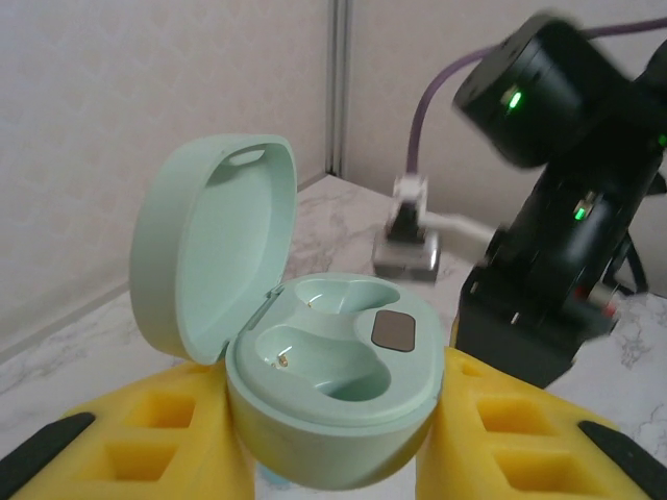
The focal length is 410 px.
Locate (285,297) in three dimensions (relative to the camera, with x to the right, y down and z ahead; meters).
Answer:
(-0.011, 0.011, 0.093)

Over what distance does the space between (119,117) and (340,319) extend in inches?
21.21

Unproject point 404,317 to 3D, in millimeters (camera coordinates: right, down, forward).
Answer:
(16, 15, 88)

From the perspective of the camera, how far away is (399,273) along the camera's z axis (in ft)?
0.851

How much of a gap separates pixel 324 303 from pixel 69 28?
50.3 centimetres

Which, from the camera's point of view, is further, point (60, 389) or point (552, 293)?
point (60, 389)

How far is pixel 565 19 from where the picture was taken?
20.0 centimetres

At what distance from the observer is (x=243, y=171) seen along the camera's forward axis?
3.44 inches

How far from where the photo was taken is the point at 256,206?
98mm

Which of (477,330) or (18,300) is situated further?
(18,300)

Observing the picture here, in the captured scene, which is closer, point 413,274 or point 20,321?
point 413,274

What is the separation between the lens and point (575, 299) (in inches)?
7.47

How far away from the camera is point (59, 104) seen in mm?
453

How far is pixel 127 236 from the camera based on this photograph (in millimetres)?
595

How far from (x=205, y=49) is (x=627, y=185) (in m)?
0.552

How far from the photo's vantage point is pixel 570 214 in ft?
0.724

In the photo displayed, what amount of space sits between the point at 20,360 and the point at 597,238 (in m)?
0.595

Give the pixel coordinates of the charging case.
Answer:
(334, 400)
